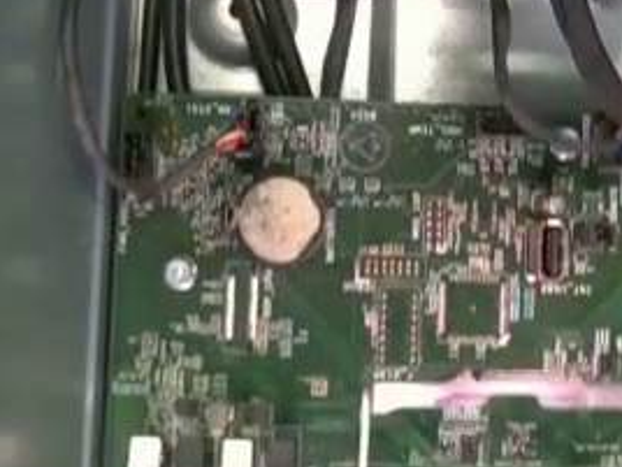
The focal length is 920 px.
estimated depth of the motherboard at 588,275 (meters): 0.228
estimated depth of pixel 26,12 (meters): 0.170
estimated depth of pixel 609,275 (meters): 0.228
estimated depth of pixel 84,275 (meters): 0.219
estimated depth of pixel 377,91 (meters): 0.244
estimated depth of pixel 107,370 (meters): 0.233
